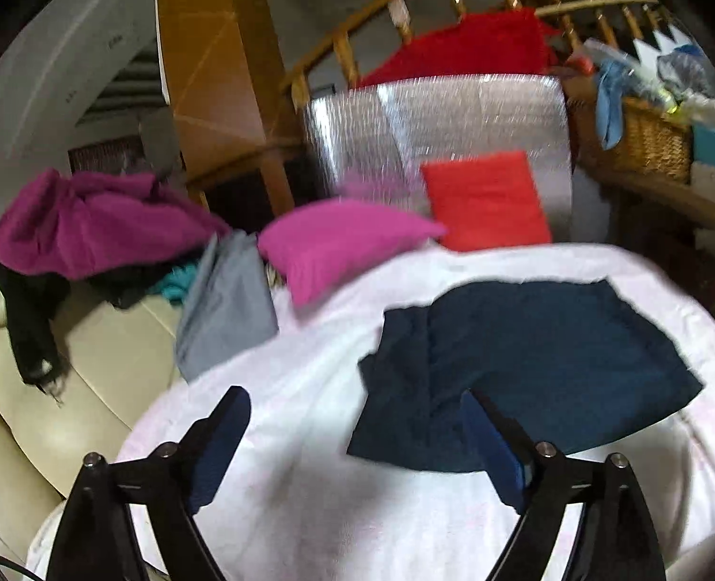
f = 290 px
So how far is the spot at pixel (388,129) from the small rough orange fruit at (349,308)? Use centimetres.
No small rough orange fruit in view, so I can't say.
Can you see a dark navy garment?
yes
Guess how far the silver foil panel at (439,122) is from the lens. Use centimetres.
88.0 centimetres
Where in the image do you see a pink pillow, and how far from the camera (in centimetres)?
(339,240), 61.5 centimetres
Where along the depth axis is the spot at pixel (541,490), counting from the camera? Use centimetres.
5.0 centimetres
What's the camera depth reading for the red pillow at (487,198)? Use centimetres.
84.1 centimetres
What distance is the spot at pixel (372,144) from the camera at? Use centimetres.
96.4 centimetres
